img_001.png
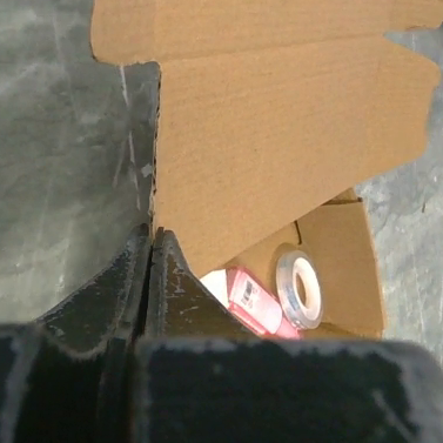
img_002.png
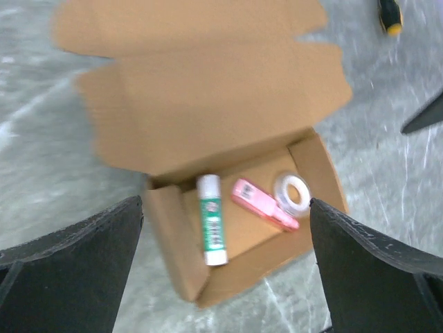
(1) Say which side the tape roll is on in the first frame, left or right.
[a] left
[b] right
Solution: [b] right
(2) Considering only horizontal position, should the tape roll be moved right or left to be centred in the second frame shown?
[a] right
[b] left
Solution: [b] left
